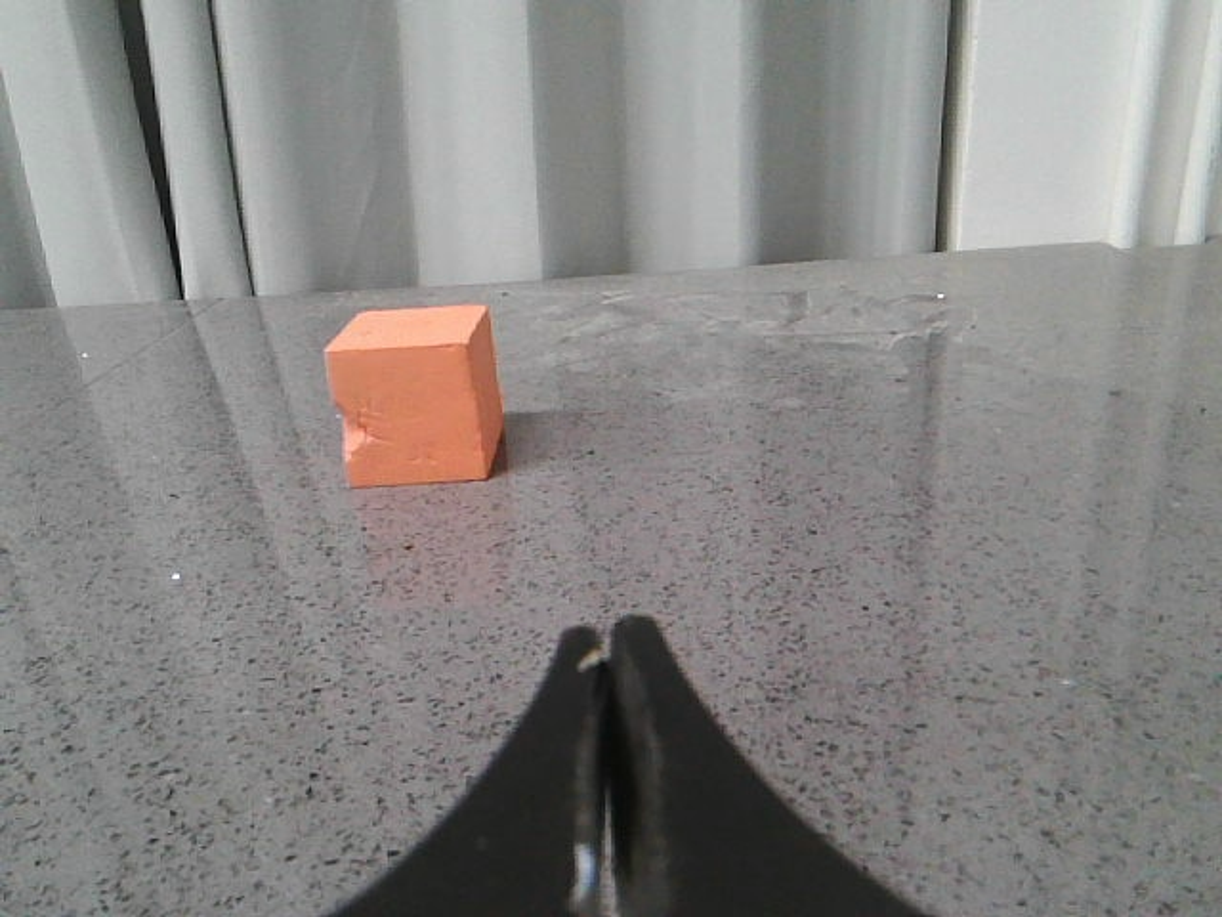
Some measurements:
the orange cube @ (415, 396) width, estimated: 0.074 m
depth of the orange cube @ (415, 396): 0.385 m
